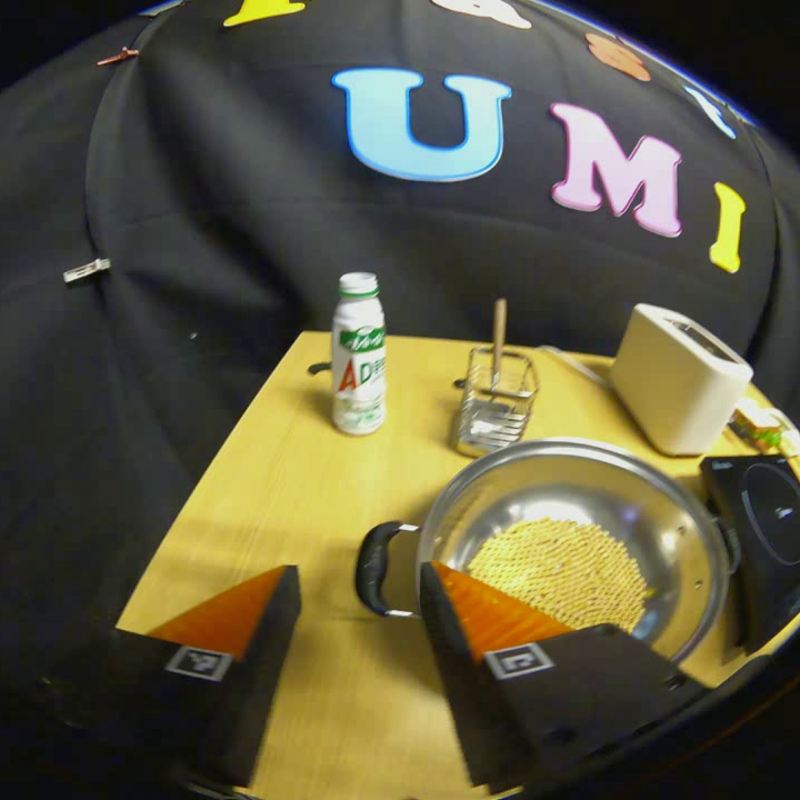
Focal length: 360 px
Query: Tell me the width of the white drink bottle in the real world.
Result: 5.3 cm
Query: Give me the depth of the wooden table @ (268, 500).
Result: 31.4 cm
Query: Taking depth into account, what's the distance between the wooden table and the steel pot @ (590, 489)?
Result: 30.0 cm
